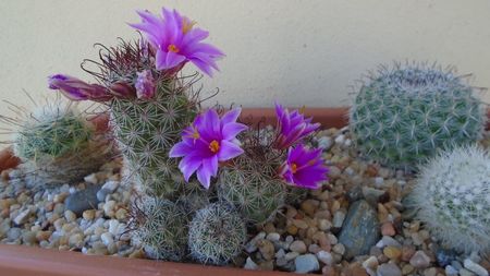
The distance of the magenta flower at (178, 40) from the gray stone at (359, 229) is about 0.14 m.
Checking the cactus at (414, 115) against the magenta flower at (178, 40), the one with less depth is the magenta flower.
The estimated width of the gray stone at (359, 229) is 0.02 m.
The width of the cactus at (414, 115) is 0.07 m.
